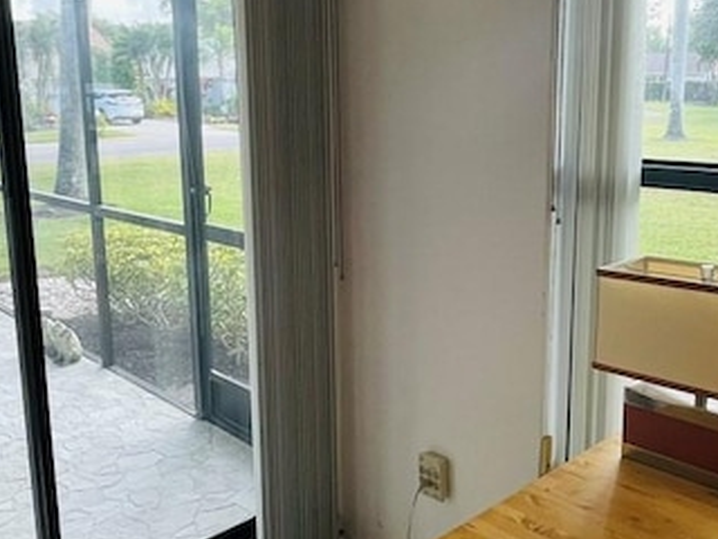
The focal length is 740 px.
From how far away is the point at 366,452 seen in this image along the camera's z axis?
2.45 meters

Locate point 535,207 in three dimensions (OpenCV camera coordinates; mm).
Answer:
(440, -157, 1812)

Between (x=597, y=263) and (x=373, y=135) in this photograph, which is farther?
(x=373, y=135)

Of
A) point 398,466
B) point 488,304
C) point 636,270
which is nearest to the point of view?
point 636,270

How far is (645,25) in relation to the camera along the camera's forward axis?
1.61m

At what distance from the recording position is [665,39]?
5.56 feet

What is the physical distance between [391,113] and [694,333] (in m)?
1.07

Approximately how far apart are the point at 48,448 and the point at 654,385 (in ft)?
5.13

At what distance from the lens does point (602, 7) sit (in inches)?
63.6

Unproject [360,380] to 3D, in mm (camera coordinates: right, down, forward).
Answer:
(7, 353, 2419)

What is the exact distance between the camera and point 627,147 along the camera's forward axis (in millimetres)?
1668

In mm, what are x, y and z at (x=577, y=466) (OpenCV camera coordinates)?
(472, 417, 1596)

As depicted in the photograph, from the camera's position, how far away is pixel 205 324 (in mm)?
2532

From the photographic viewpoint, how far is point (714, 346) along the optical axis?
135cm

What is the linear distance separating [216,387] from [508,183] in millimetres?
1311

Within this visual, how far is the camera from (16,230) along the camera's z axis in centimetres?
191

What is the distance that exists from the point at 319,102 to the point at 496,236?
0.68m

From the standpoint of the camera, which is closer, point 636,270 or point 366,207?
point 636,270

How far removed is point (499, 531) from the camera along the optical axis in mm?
1374

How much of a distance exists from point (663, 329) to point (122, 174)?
1552mm

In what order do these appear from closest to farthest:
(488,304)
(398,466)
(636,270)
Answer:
(636,270), (488,304), (398,466)

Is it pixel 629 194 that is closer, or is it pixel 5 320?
pixel 629 194

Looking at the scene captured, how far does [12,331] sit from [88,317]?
0.23m
